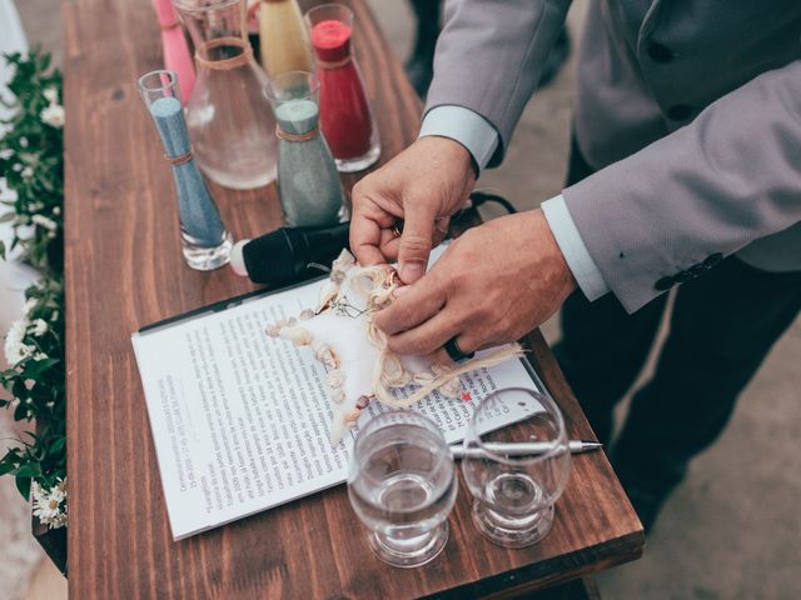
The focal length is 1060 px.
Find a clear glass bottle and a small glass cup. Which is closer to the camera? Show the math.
Clear glass bottle: pixel (185, 175), depth ~ 89.4 cm
Small glass cup: pixel (403, 486), depth ~ 73.4 cm
Compare the depths: 73.4 < 89.4
Answer: small glass cup
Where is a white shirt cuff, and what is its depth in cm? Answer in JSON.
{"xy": [573, 249], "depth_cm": 79.9}
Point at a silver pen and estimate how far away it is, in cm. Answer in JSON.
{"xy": [523, 448], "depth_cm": 75.4}
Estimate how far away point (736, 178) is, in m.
0.767
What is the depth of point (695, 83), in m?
0.887
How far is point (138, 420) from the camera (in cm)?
82.4
